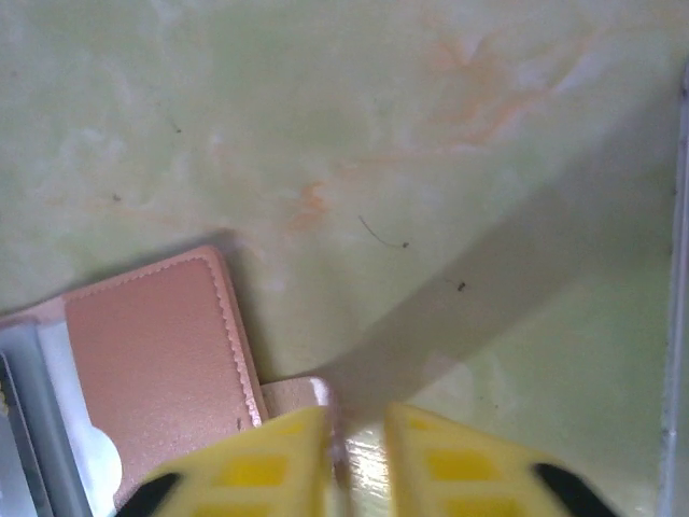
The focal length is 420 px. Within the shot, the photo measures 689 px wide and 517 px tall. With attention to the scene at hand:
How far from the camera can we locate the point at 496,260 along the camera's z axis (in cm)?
9.9

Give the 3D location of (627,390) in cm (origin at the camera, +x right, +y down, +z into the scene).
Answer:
(6.2, 2.9, 9.2)

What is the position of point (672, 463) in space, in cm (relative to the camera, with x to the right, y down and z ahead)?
(7.1, 4.5, 9.1)

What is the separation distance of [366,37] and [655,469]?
0.12 meters

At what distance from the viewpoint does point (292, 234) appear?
0.11 m

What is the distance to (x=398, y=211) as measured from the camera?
0.343 feet

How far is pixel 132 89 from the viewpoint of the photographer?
0.13 metres

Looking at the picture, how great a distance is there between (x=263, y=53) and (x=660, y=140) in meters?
0.10

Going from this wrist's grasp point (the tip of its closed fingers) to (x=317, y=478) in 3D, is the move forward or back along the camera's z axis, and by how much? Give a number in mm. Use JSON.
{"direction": "back", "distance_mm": 24}

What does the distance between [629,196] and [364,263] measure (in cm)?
6.1

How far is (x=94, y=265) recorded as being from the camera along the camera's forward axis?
13.4cm

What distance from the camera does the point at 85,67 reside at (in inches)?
5.13

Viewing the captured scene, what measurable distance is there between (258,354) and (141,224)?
0.05m

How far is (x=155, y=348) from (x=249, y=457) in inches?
2.67

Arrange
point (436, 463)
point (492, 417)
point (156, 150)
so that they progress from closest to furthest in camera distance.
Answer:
point (436, 463)
point (492, 417)
point (156, 150)

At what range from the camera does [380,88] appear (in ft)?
0.34

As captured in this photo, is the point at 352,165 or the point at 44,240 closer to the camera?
the point at 352,165

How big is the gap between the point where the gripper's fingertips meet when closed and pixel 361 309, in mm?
29

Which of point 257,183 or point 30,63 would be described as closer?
point 257,183

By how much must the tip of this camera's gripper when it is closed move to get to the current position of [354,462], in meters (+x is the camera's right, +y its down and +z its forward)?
(0.000, 0.018, 0.020)

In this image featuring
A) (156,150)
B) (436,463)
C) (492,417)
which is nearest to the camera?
(436,463)

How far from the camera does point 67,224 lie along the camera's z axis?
5.38 inches

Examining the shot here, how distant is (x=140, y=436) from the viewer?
4.97 inches

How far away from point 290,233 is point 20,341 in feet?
0.33

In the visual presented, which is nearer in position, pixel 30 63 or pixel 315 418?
pixel 315 418

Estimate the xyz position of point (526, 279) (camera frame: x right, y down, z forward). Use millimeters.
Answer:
(42, 5, 97)

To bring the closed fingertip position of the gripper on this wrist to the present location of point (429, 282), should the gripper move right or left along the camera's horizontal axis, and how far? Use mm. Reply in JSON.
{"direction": "right", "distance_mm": 18}
